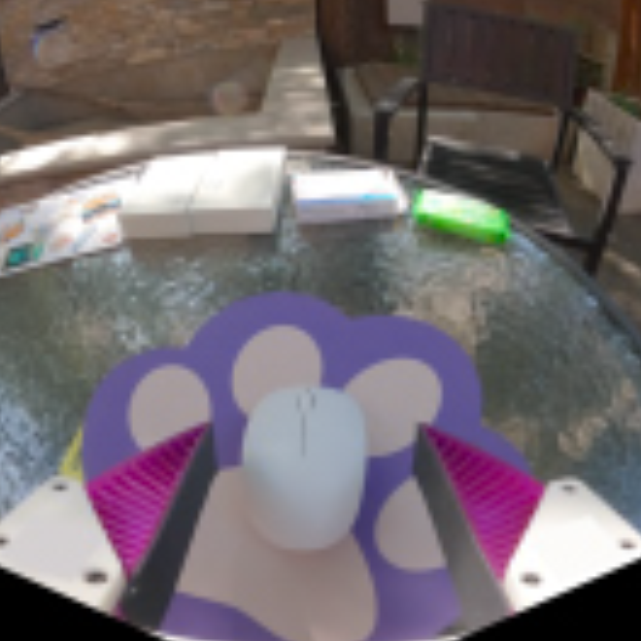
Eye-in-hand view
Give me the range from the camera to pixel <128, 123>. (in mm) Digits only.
2475
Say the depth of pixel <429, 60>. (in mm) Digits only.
1048
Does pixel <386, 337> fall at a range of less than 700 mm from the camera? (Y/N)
Y
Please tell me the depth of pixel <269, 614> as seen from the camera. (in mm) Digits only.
165
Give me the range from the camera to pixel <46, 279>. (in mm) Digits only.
341
